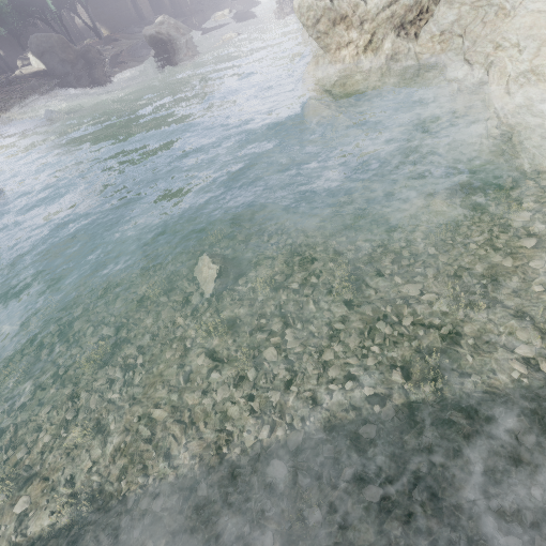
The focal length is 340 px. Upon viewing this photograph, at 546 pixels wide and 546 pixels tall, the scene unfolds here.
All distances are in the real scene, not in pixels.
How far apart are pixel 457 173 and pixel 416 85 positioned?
10.8ft

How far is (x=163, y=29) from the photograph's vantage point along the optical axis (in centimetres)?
2877

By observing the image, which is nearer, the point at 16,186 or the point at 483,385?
the point at 483,385

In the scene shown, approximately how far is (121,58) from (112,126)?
27314 millimetres

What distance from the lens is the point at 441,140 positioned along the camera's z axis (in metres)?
7.59

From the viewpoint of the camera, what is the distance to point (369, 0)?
8.06m

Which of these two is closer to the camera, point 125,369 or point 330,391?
point 330,391

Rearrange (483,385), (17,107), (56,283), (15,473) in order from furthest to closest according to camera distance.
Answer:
(17,107), (56,283), (15,473), (483,385)

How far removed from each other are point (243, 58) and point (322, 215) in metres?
20.8

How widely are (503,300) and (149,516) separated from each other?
165 inches

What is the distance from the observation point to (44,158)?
14.7 metres

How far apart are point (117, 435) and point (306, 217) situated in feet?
14.5

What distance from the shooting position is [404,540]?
2.66 meters

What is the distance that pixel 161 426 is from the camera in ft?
13.5

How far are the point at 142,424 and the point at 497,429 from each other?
367cm

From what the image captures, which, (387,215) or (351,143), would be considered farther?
(351,143)

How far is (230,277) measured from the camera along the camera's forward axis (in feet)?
18.4

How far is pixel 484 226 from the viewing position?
4.46 metres

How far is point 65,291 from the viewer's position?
6.99 m

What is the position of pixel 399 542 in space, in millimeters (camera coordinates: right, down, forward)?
(955, 1989, 2659)

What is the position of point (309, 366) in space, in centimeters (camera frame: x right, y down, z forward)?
(43, 104, 396)

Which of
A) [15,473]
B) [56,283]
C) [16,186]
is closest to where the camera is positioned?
[15,473]

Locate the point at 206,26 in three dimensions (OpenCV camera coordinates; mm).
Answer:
(-7176, -26806, 35611)
